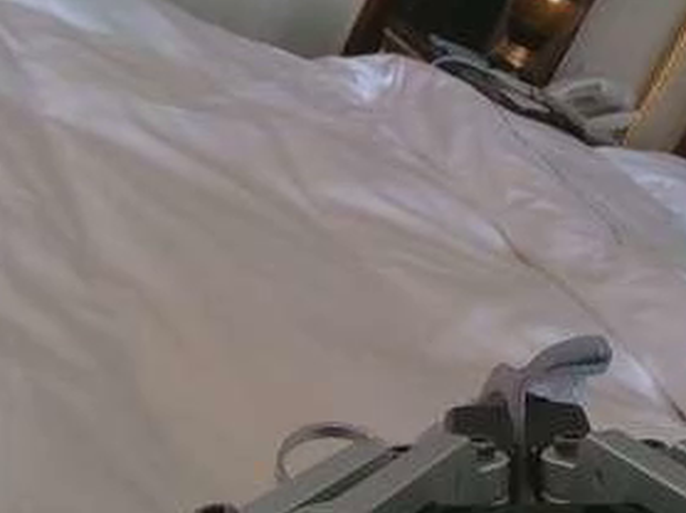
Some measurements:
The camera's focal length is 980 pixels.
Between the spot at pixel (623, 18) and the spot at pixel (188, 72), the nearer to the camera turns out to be the spot at pixel (188, 72).
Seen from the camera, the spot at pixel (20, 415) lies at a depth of 489 mm.
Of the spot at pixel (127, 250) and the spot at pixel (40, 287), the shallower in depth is the spot at pixel (40, 287).
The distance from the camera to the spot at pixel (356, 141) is 1255 mm.
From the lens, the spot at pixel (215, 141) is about 998 mm away.
